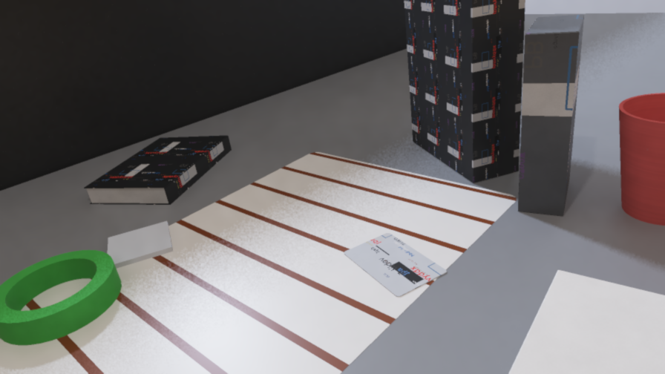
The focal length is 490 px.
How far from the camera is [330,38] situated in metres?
1.129

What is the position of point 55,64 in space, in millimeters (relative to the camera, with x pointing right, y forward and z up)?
(-430, 755, 190)

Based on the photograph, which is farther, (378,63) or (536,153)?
(378,63)

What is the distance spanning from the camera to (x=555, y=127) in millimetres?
439

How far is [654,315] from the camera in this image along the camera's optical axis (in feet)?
0.950

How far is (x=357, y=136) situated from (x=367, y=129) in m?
0.033

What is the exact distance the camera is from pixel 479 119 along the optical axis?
0.528 meters

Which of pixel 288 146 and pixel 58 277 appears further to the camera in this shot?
pixel 288 146

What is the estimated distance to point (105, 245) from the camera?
539 millimetres

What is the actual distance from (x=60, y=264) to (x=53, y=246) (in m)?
0.095

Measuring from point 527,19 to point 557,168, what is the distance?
1193 millimetres

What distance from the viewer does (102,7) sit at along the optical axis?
782 millimetres

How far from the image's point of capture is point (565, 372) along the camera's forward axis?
10.31 inches

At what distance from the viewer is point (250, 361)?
35.4 cm

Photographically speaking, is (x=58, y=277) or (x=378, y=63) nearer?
(x=58, y=277)

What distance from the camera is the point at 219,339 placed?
37.9 cm

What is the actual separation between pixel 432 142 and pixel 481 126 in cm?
10.9

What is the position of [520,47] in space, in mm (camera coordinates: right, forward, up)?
(197, 509, 145)

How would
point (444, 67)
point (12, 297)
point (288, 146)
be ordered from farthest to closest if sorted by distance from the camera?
point (288, 146), point (444, 67), point (12, 297)

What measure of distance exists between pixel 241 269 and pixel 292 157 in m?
0.273

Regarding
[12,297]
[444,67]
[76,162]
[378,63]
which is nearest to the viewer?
[12,297]

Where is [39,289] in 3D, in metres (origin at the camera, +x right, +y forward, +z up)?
(-0.282, 0.469, -0.098)

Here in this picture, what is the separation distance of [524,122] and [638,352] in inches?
9.32
